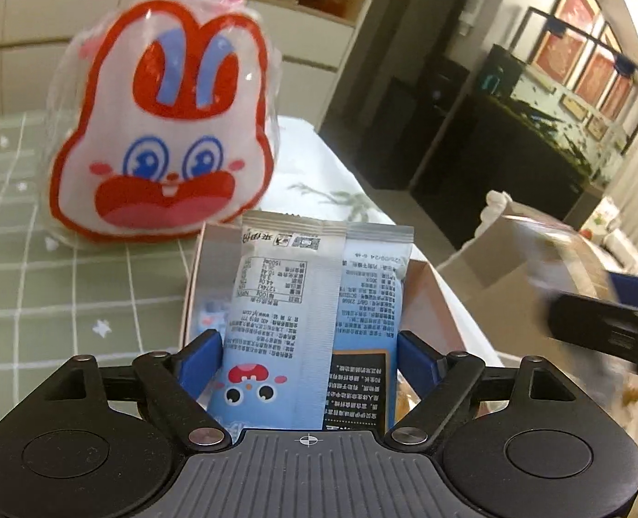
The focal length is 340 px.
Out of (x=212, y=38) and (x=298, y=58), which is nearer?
(x=212, y=38)

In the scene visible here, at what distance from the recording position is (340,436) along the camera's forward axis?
0.203 ft

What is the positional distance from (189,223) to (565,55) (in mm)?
3105

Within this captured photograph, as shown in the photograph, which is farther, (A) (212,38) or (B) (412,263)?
(B) (412,263)

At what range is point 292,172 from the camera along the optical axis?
1.496 ft

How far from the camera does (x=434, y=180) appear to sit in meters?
2.224

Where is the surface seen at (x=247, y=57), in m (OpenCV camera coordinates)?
(-0.054, -0.154, 0.228)

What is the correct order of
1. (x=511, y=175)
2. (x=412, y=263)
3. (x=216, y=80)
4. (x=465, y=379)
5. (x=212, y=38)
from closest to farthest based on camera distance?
(x=465, y=379)
(x=212, y=38)
(x=216, y=80)
(x=412, y=263)
(x=511, y=175)

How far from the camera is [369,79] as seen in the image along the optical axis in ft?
9.244

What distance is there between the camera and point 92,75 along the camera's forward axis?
0.562 feet

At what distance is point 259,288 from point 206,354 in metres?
0.041

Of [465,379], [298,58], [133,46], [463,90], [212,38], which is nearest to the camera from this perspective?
[465,379]

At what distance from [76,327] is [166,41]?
214mm

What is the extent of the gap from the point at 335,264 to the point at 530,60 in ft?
8.841

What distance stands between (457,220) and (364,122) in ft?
4.658

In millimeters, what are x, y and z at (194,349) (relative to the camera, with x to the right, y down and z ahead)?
(-42, 31, 110)

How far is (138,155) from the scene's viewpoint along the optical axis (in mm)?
215

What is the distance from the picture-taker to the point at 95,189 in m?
0.210

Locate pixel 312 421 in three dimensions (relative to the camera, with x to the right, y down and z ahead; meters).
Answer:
(-0.002, 0.063, 0.124)

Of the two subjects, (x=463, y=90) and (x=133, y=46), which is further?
(x=463, y=90)

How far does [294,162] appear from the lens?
47.0cm

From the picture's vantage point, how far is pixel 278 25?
3.253 ft

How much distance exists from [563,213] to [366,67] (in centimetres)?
213.2
